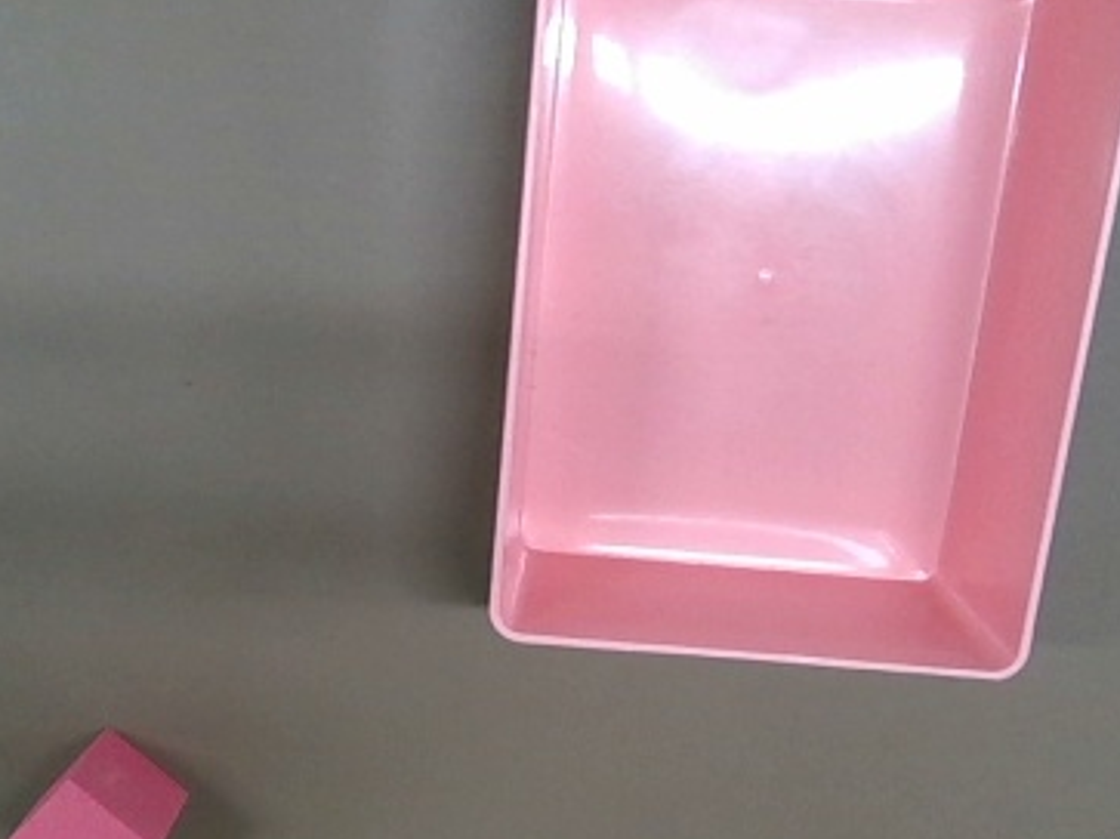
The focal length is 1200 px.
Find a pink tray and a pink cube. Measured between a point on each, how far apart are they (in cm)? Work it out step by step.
Pink tray: pixel (831, 112), depth: about 56.7 cm
Pink cube: pixel (103, 822), depth: about 60.8 cm
Offset in the image plane: about 50.3 cm
Depth offset = 60.8 - 56.7 = 4.1 cm
Total distance = sqrt(offset in the image plane^2 + depth offset^2) = sqrt(50.3^2 + 4.1^2) = 50.5 cm
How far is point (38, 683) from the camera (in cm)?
65.4
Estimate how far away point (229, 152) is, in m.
0.58
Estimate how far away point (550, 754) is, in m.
0.66
